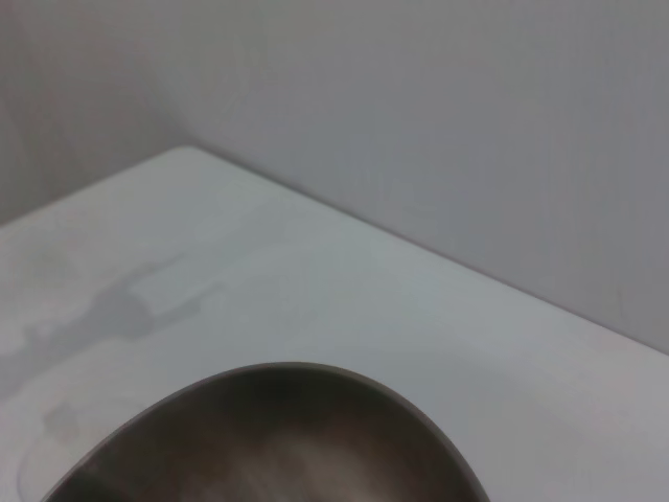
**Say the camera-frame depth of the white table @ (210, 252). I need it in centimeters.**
It's roughly 60.8 centimeters from the lens.

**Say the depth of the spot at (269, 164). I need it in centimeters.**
It's roughly 66.5 centimeters from the lens.

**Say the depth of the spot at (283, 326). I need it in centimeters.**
It's roughly 49.8 centimeters from the lens.

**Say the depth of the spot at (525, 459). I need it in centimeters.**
It's roughly 36.2 centimeters from the lens.

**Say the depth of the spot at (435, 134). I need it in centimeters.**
It's roughly 46.1 centimeters from the lens.

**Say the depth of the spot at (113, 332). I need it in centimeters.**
It's roughly 53.0 centimeters from the lens.

